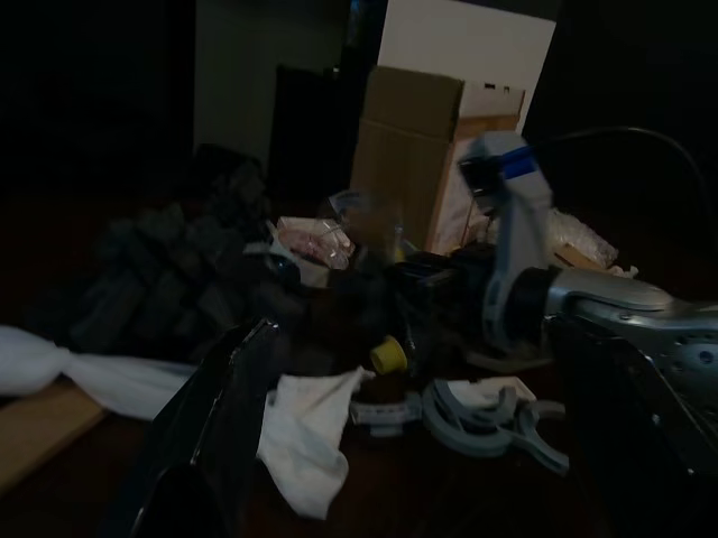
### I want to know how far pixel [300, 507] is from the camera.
212 mm.

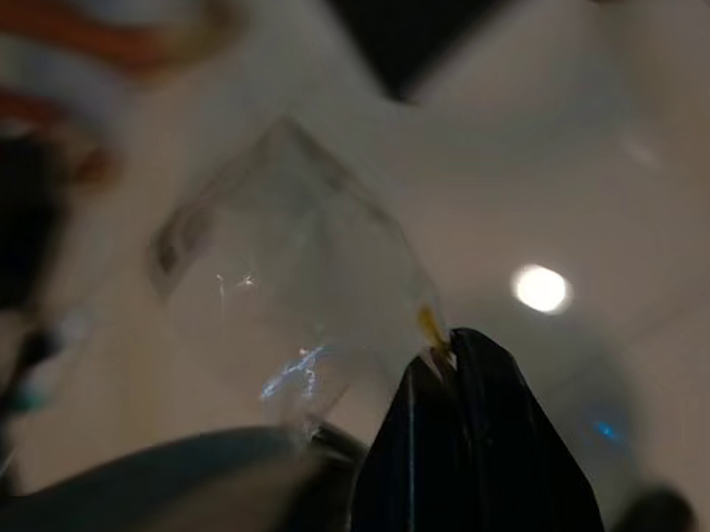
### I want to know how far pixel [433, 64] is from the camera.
877 mm.

